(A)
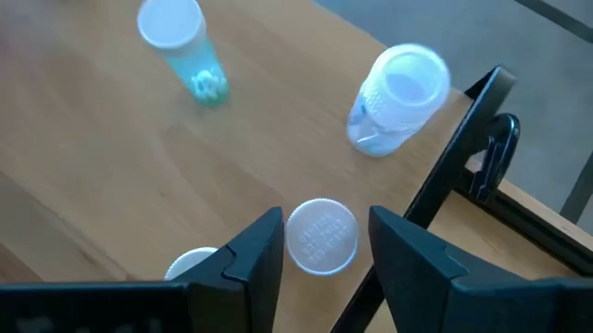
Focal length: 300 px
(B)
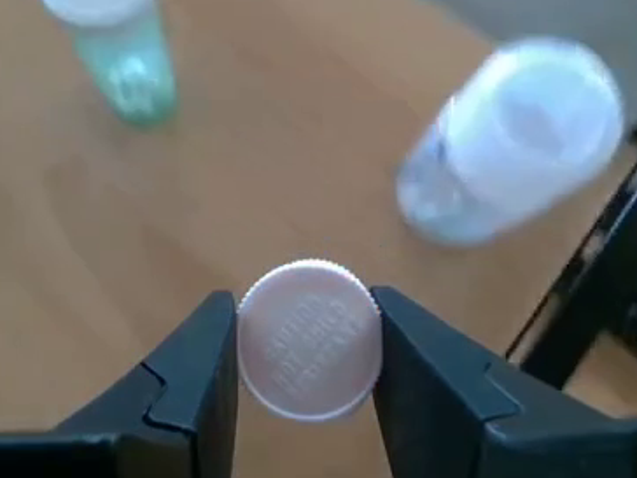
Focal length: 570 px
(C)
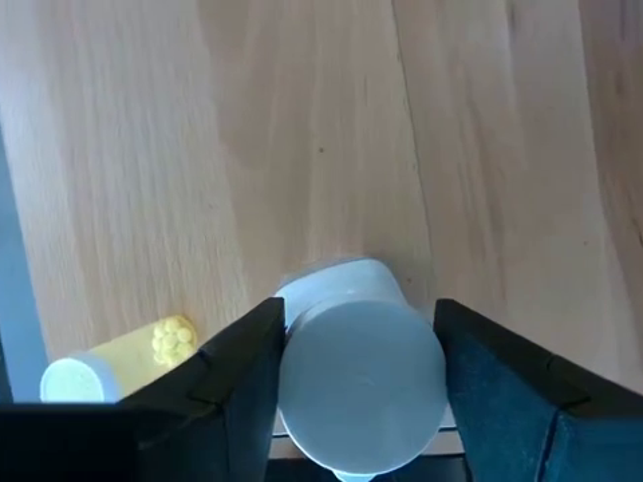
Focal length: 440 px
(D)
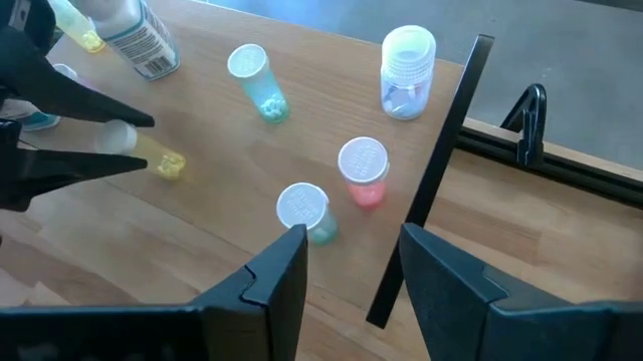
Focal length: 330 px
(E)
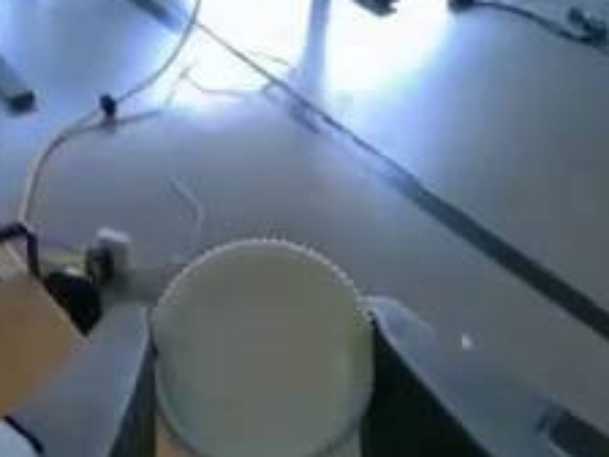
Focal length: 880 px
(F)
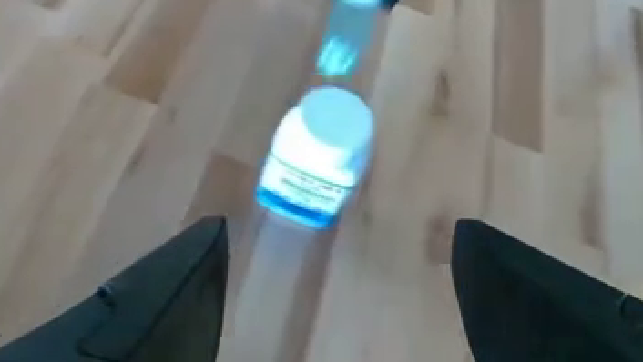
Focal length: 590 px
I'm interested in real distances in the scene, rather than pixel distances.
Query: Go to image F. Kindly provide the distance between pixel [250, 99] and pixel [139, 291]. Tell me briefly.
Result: 32.8 cm or so.
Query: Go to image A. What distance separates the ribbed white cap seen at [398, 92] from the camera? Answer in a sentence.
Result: The ribbed white cap seen at [398, 92] sits about 11.6 cm away.
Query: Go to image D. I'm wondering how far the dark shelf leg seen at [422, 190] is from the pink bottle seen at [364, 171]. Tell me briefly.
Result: roughly 4.3 cm
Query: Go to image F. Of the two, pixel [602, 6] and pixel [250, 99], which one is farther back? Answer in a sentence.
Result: That would be pixel [602, 6].
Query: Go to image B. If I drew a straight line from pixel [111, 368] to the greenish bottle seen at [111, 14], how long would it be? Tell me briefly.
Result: Estimated: 9.6 cm.
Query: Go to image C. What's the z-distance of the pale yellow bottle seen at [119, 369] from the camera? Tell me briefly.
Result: Somewhere near 14.6 cm.
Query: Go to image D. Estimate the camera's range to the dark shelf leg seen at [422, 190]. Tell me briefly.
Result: Approximately 19.3 cm.
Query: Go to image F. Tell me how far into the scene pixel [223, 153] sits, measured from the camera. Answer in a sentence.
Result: Pixel [223, 153] sits about 36.8 cm away.
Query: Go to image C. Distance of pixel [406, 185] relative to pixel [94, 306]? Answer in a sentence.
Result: It's about 15.7 cm.
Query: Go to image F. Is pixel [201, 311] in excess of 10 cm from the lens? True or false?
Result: false
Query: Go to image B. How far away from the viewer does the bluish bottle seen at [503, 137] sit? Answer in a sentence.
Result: The camera is 11.8 cm from the bluish bottle seen at [503, 137].
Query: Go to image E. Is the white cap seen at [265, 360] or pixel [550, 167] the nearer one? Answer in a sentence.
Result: Pretty sure it's the white cap seen at [265, 360].
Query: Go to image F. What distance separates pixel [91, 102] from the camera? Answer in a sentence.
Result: It's roughly 36.1 cm from the lens.
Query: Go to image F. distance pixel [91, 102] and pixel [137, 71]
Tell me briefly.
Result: About 3.8 cm, straight-line.
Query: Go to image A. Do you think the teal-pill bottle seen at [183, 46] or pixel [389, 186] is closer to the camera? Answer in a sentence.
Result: The closer one is the teal-pill bottle seen at [183, 46].
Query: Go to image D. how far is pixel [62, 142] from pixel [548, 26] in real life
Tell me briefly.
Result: Somewhere around 169.0 cm.
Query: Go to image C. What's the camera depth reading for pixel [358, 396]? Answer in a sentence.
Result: It's 9.5 cm away.
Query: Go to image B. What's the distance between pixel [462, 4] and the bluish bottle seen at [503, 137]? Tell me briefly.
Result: Looks like 132.0 cm.
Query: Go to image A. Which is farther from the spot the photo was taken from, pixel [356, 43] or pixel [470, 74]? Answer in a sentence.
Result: Pixel [470, 74] is more distant.
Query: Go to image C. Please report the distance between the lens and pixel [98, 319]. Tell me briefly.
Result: 20.9 cm from the camera.
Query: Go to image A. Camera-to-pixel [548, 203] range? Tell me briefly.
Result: Around 114.5 cm.
